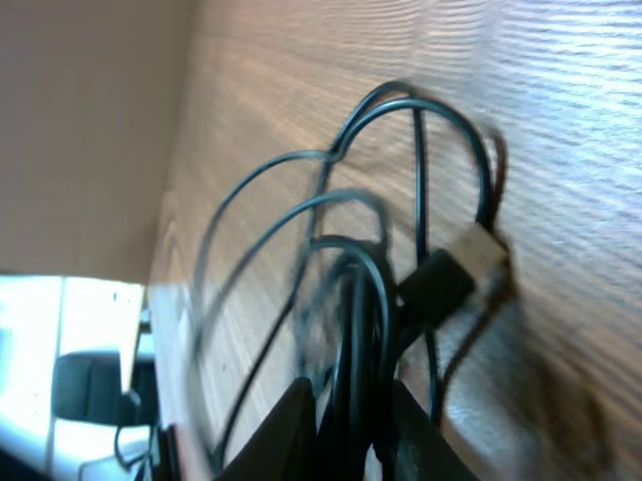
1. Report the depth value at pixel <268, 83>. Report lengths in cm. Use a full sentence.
The z-distance from the camera to pixel <268, 83> is 30.3 cm.
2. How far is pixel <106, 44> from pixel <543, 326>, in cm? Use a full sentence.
The direct distance between pixel <106, 44> and pixel <543, 326> works out to 71.8 cm.
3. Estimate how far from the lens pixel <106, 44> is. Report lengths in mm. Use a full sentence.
The z-distance from the camera to pixel <106, 44> is 641 mm.
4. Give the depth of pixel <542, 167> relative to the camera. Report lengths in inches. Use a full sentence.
The range from the camera to pixel <542, 167> is 4.1 in.
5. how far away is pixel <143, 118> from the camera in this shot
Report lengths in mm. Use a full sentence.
Measured from the camera, pixel <143, 118> is 698 mm away.
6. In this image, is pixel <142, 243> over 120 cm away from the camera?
no
